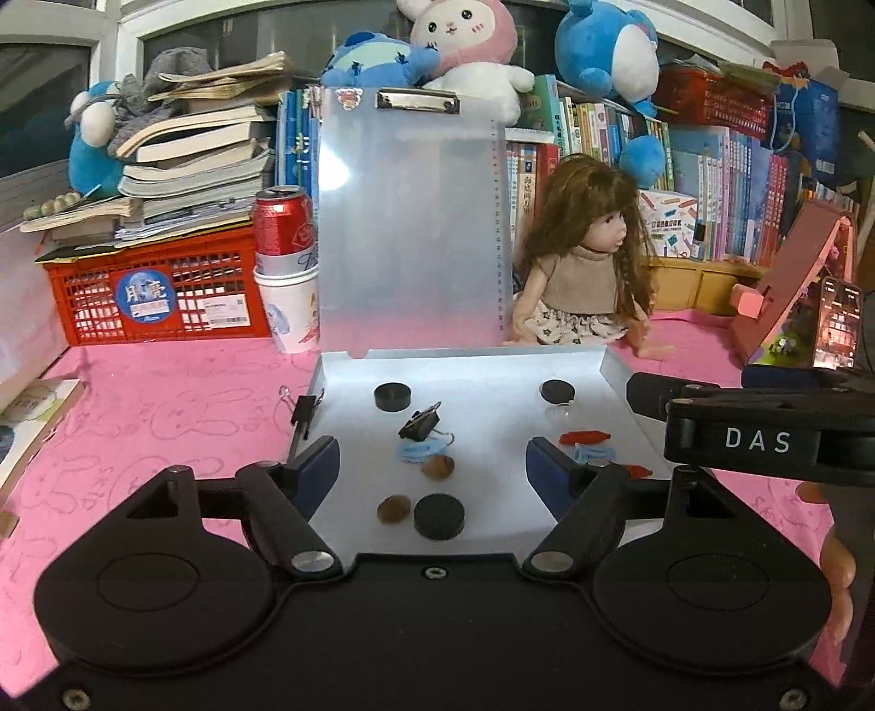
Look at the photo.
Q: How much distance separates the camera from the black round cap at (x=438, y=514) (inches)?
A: 9.9
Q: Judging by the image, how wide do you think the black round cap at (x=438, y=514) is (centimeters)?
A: 3.3
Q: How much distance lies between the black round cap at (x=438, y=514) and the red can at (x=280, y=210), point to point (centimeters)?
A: 31.0
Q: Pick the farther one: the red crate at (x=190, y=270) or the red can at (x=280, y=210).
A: red crate
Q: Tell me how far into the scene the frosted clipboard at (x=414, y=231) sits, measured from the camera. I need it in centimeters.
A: 45.4
